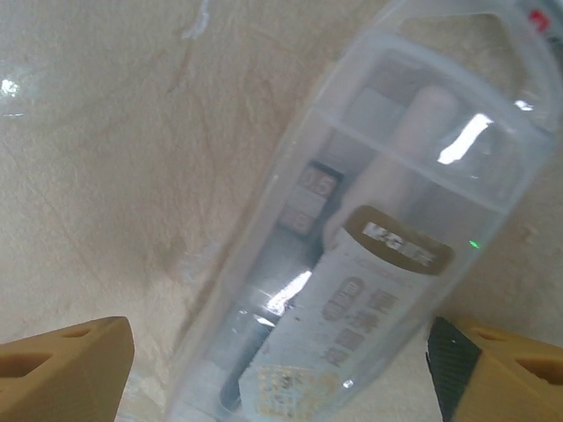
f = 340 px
Query: Please report the distance between the lens and point column 395, row 127.
Result: I'd say 7.5 centimetres.
Query: does the camera sit more than 5 centimetres from point column 461, row 204
Yes or no?
Result: yes
Query: Now find how far point column 195, row 246 is from point column 509, row 275.
Result: Straight line: 8.3 centimetres.
Query: I'd like the distance from the camera to point column 467, row 48.
Result: 6.7 centimetres from the camera.
Query: From this vantage point, how far off is point column 535, row 185?
Result: Somewhere near 7.6 centimetres.
